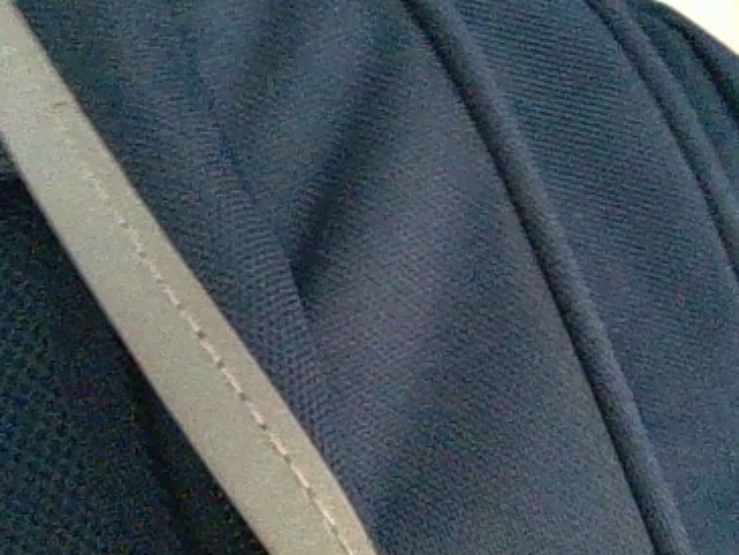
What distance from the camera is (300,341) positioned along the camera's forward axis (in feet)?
0.296

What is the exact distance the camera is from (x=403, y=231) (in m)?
0.109

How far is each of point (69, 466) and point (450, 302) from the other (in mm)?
54

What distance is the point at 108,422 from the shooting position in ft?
0.275

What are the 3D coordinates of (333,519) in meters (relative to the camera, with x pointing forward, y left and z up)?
(0.071, 0.003, -0.022)

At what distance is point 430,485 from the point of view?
0.103 meters

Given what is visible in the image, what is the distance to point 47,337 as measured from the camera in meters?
0.085

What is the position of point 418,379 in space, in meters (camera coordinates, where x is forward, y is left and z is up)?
(0.106, -0.006, -0.014)

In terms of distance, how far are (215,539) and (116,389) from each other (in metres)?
0.019

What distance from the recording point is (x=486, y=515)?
0.105 metres

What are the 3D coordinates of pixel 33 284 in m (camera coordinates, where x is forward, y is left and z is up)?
(0.086, 0.036, -0.001)

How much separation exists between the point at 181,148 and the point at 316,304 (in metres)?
0.025

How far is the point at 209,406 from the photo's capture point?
7.1cm

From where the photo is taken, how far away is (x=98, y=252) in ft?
0.245

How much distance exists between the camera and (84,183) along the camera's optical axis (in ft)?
0.250
